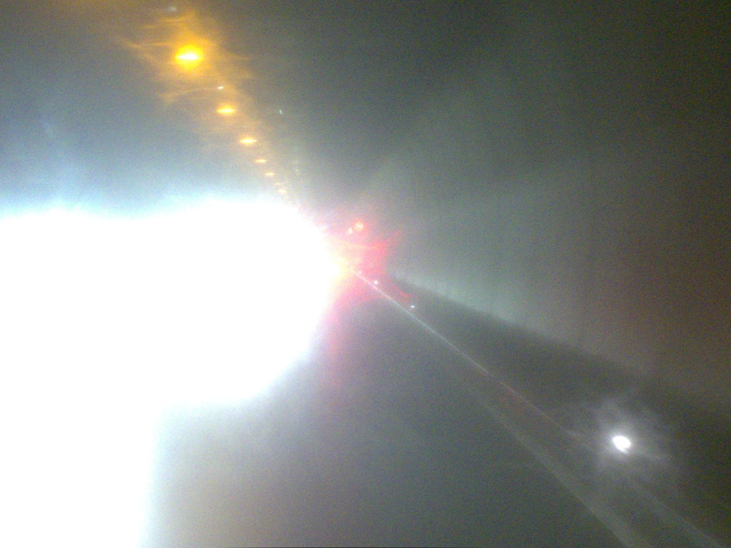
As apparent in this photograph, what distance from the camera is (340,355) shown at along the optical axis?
101ft

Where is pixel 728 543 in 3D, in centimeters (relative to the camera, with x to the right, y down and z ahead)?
(173, 128, 752)

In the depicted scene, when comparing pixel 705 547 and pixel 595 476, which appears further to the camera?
pixel 595 476

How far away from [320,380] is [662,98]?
16866 millimetres

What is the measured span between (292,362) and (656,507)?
862 inches

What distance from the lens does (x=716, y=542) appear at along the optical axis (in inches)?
294

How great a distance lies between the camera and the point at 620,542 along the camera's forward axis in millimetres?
8166

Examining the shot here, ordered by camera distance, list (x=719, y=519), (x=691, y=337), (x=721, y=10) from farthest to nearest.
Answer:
(x=691, y=337)
(x=721, y=10)
(x=719, y=519)

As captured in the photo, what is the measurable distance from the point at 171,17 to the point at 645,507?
1615cm

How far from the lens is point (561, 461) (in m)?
10.9

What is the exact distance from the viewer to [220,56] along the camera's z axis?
94.5 ft

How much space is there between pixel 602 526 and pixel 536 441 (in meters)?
3.41

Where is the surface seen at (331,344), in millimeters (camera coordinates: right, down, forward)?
(-684, 1378, 30962)

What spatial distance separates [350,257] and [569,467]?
20.6 meters

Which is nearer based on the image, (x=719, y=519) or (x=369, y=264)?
(x=719, y=519)

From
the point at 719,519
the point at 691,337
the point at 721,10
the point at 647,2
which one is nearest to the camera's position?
the point at 719,519

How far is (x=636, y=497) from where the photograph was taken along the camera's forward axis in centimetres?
882

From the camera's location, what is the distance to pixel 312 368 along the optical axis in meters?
30.8

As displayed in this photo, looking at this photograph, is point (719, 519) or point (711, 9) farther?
point (711, 9)

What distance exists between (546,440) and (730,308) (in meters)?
2.14

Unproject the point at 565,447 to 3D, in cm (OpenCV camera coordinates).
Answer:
(149, 129, 1169)

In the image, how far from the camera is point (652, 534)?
8038mm

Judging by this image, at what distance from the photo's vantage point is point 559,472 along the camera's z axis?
10.4 metres
